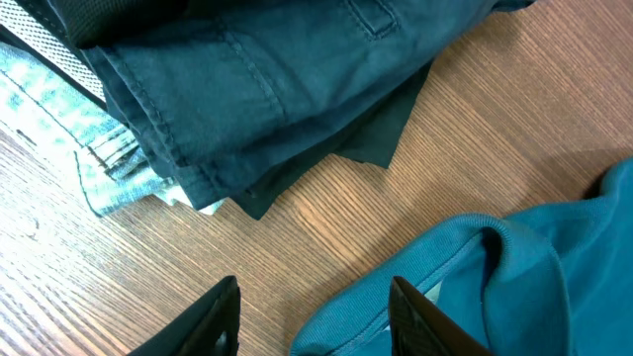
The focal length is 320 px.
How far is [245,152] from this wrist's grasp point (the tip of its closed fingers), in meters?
0.06

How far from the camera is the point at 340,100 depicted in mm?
129

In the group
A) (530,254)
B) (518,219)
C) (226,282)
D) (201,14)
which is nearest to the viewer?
(226,282)

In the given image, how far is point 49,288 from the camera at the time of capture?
0.585 ft

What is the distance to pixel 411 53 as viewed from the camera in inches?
5.35

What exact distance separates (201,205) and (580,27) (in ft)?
0.93

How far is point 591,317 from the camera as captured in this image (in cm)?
23.3

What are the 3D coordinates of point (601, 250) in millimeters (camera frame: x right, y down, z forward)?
(203, 51, 226)

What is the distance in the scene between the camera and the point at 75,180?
0.498ft

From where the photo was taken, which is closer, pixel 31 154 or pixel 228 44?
pixel 228 44

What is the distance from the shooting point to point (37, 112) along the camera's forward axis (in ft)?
0.49

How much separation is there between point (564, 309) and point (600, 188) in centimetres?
9.9

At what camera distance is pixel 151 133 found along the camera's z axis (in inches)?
4.64

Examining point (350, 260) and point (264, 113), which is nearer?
point (264, 113)

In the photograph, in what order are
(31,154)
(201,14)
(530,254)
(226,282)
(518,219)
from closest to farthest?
(226,282) → (201,14) → (31,154) → (530,254) → (518,219)

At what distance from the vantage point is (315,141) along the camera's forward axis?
14.6 cm

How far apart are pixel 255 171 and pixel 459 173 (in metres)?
0.15

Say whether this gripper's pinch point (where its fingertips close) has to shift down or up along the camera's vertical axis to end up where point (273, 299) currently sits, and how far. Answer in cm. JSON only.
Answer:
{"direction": "down", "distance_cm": 4.1}

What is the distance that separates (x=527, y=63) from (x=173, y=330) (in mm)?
263

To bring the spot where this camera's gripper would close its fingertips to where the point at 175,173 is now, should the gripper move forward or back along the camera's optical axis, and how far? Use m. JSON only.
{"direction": "forward", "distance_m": 0.026}

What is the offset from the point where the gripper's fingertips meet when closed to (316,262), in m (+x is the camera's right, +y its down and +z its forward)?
(0.001, 0.019, 0.107)

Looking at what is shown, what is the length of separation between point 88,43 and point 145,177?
0.245 ft

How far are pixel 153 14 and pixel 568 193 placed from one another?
27.5 cm

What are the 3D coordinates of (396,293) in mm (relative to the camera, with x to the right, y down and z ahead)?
(22, 31, 87)

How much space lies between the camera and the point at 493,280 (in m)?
0.21

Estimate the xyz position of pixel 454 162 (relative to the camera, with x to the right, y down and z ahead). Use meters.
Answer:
(0.093, -0.011, 0.216)

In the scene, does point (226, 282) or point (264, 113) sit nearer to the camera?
point (226, 282)
